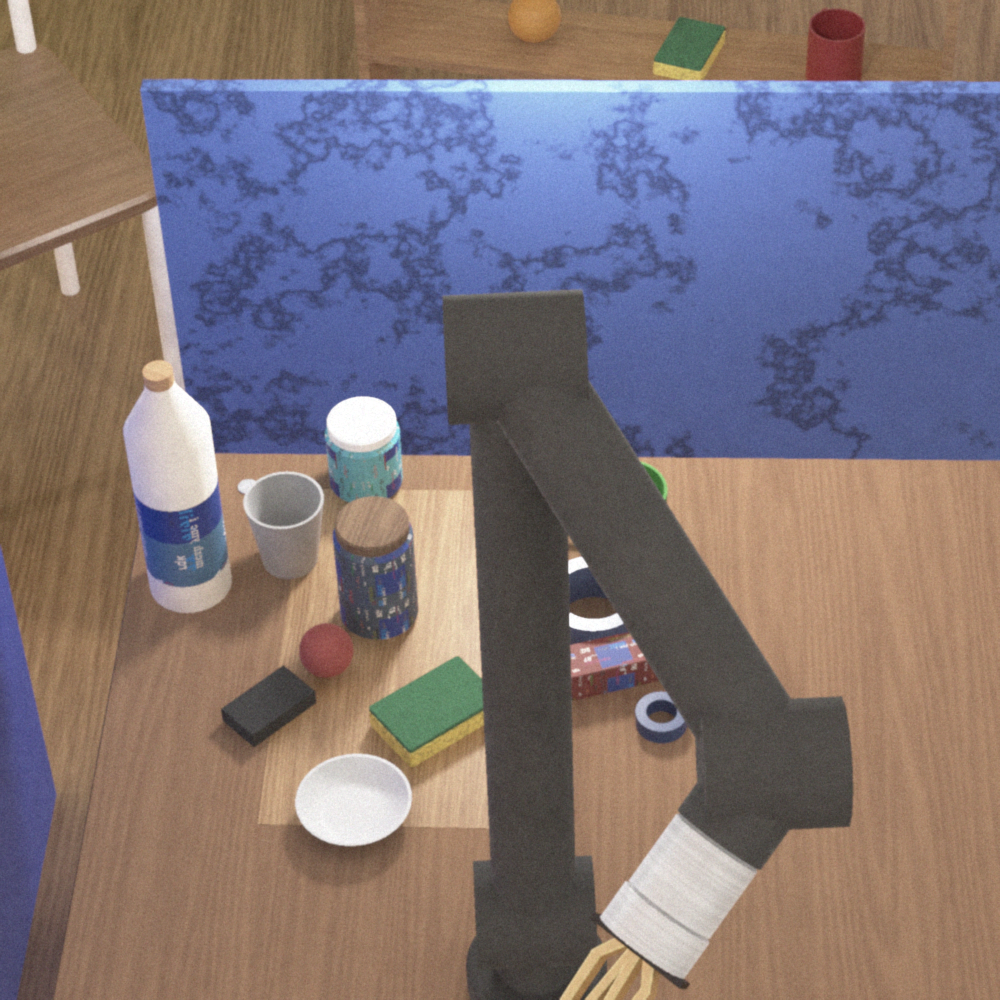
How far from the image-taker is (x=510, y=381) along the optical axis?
2.12 meters

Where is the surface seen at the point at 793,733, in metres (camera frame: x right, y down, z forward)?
(0.218, 0.174, 2.063)

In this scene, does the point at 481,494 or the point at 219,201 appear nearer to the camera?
the point at 481,494

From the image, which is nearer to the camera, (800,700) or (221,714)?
(800,700)

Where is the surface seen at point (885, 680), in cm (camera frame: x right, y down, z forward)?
(39.9, 18.7, 286.9)

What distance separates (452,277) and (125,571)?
85.3 cm

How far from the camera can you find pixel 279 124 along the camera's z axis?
312.0 centimetres

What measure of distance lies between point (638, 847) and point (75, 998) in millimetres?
562

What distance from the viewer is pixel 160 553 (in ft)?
9.53

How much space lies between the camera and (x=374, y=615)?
9.492ft

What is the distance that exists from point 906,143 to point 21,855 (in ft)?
4.49

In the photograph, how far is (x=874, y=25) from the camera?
4737 mm

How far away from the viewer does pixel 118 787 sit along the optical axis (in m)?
2.80

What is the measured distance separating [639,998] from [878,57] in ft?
7.73

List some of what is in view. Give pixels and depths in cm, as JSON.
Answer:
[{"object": "bowl", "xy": [353, 799], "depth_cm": 277.3}]

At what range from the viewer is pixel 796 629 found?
9.587 feet

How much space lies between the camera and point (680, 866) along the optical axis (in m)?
2.07

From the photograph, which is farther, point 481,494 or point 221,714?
point 221,714
